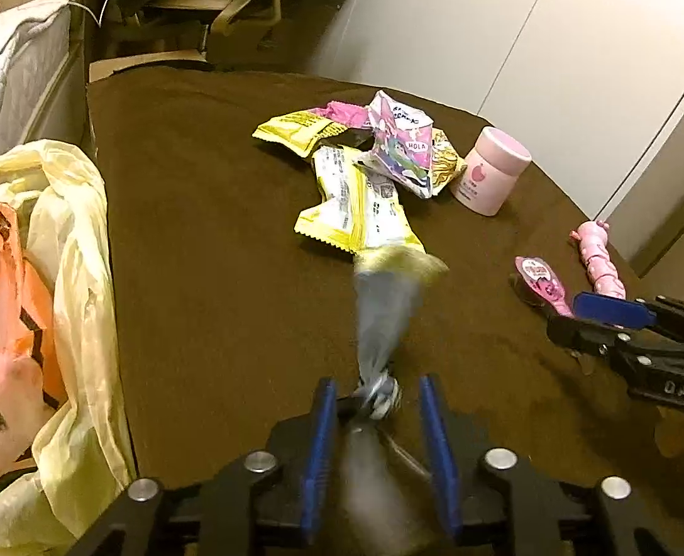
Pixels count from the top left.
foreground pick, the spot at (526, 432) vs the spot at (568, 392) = spot at (526, 432)
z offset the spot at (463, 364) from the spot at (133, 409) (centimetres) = 6.8
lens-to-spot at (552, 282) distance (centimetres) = 25.4
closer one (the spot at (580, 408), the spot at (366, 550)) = spot at (366, 550)
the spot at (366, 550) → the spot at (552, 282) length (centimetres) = 22.3
